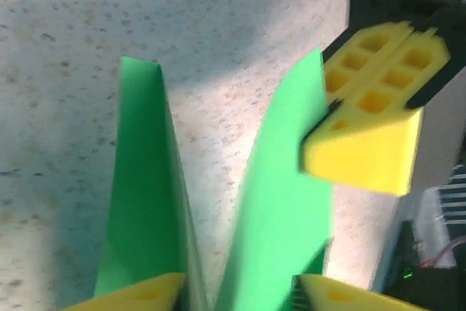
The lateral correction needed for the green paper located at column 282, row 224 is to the right.
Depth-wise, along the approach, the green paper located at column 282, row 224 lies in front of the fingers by four centimetres.
